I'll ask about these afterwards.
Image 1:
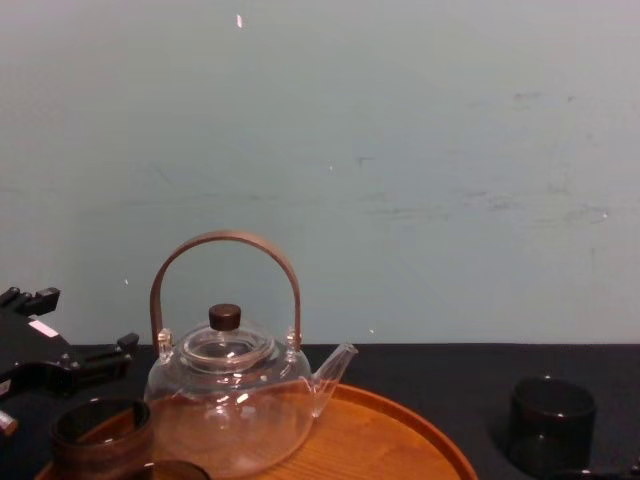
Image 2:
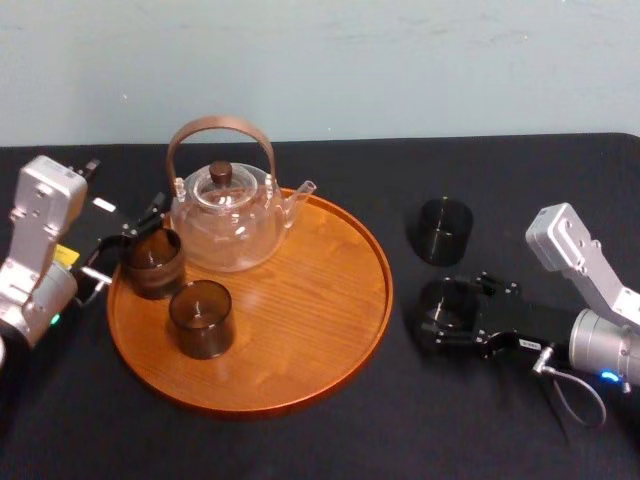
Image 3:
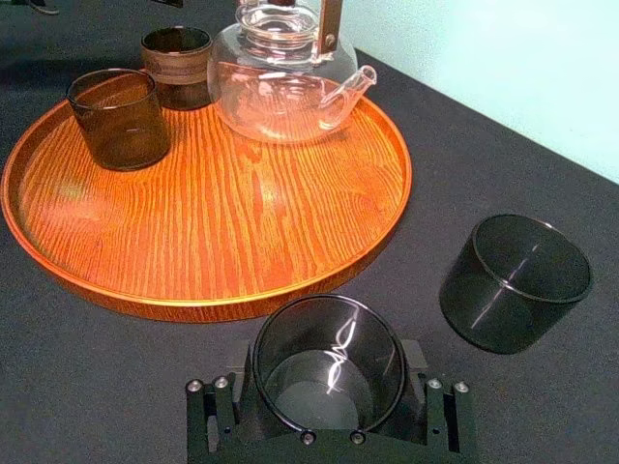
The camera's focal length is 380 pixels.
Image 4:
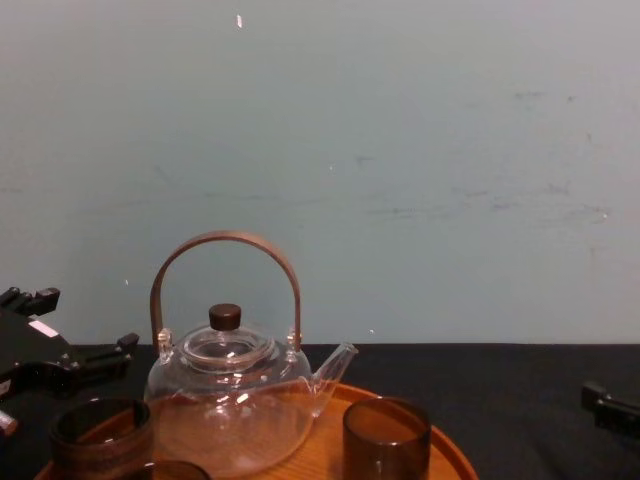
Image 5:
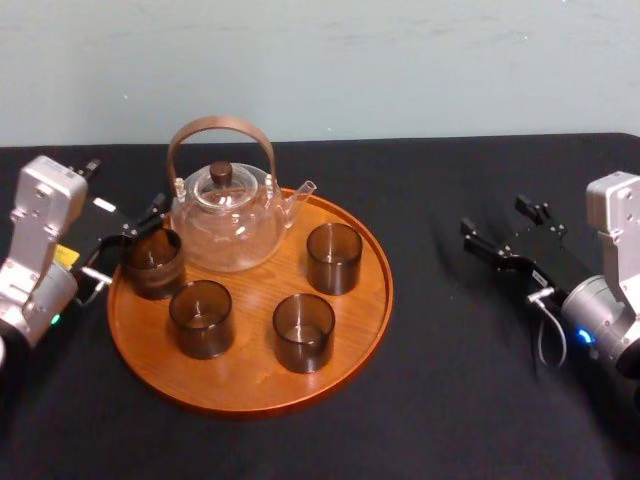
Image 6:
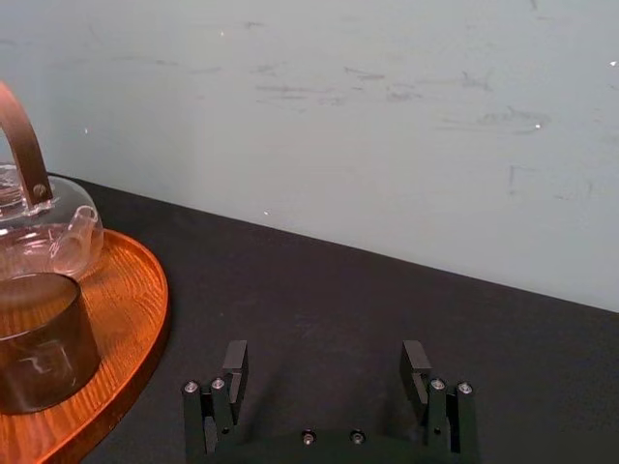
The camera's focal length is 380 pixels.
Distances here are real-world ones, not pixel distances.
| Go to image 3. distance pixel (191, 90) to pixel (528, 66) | 13.2 in |
